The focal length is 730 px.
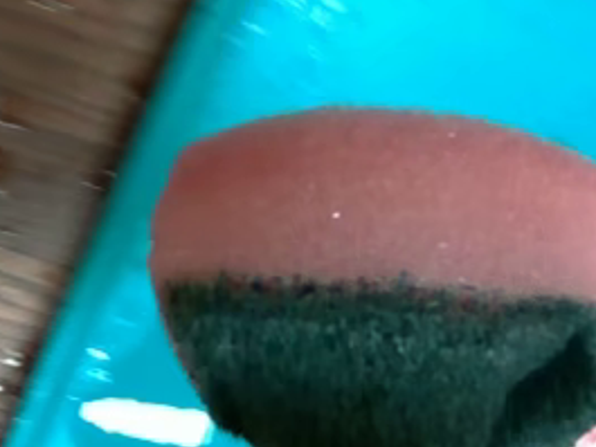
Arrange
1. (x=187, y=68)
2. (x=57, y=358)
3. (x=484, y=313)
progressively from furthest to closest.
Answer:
(x=57, y=358)
(x=187, y=68)
(x=484, y=313)

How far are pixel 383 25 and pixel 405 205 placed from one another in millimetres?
164

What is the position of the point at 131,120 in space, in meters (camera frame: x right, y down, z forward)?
(-0.048, -0.030, 0.219)

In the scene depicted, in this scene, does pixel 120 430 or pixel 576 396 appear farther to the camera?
pixel 120 430

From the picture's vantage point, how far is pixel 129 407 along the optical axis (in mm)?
253

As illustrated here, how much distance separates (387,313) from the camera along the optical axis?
6.3cm

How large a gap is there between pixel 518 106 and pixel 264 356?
196mm

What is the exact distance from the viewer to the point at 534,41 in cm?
23.1

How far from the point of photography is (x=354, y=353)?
0.064 metres

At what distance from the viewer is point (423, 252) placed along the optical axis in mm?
64

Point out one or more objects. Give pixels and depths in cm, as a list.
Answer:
- pink-and-dark sponge (408, 315): 6.3 cm

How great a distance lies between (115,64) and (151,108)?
0.016 m

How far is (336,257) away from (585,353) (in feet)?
0.088

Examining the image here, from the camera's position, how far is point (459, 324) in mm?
63

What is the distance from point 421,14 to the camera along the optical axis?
219 mm

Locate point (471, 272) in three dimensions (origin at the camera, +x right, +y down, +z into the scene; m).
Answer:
(0.015, 0.004, 0.064)

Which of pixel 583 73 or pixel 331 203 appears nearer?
pixel 331 203

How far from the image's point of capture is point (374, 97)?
227 mm
